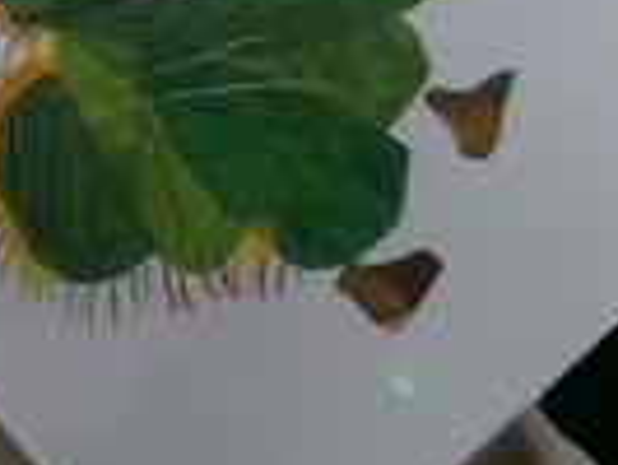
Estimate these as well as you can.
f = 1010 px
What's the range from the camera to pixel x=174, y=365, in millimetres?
around 77 mm
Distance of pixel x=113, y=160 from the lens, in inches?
around 3.1 in
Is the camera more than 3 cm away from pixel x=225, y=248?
yes
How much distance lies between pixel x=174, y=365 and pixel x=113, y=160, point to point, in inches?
around 0.7 in
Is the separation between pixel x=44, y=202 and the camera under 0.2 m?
yes
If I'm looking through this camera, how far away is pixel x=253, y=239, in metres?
around 0.077 m
